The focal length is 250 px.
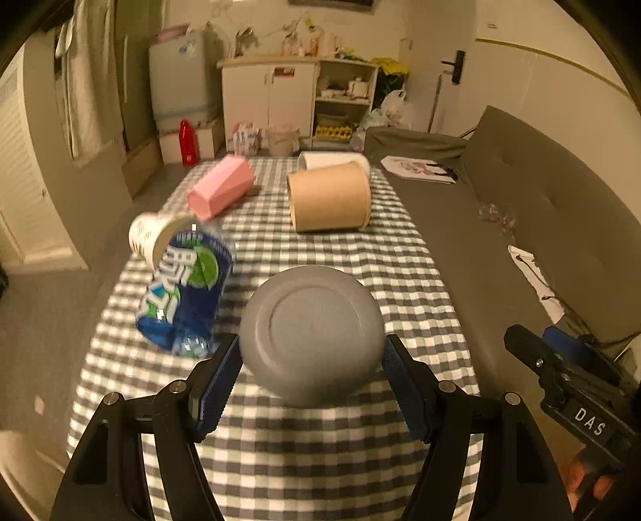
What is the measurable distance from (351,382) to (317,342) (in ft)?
0.073

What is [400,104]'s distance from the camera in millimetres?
1598

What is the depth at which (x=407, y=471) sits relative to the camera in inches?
5.22

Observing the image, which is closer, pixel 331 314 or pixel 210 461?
pixel 331 314

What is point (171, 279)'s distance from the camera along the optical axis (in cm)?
16.4

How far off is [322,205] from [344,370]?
209 millimetres

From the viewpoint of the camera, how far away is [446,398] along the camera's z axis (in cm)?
6.5

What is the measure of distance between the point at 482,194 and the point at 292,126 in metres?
1.460

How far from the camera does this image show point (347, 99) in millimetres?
1644

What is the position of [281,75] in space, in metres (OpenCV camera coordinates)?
(-0.217, -1.475, 1.386)

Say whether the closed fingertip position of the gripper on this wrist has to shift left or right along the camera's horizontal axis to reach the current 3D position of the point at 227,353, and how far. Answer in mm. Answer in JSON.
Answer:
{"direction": "left", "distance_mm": 34}

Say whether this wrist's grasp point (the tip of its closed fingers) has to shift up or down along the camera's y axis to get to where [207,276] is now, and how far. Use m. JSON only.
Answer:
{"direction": "up", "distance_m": 0.033}

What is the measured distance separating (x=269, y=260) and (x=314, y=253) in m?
0.053

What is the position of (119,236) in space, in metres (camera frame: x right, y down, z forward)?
(-1.050, -0.206, 1.038)

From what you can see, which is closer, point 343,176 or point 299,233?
point 343,176

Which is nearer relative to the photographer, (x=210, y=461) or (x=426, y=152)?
(x=210, y=461)

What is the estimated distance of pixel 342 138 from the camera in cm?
184.2

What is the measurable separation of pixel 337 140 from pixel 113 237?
1806 mm

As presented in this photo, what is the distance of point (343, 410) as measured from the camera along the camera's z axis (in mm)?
170

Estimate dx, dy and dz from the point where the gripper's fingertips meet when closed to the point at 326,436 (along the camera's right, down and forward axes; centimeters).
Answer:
(1.2, 8.5, 2.4)

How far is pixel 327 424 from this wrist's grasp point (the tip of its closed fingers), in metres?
0.085

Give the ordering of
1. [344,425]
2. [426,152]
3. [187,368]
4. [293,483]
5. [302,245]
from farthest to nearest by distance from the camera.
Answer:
[426,152]
[302,245]
[187,368]
[344,425]
[293,483]

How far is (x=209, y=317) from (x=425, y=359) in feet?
0.622

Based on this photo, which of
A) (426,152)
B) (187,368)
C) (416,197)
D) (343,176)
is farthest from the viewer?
(426,152)

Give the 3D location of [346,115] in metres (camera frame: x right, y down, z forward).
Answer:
(0.311, -1.384, 1.815)

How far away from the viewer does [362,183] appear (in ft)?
0.856

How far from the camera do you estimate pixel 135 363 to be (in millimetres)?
174
